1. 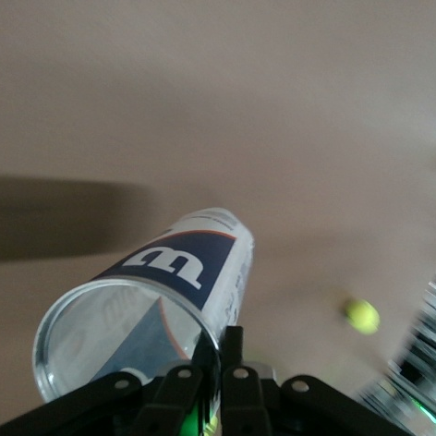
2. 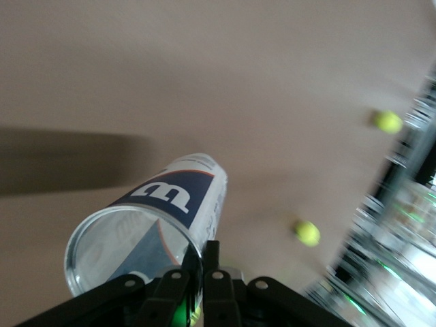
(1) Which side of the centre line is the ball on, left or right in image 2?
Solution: Right
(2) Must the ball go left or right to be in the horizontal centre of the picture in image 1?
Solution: Left
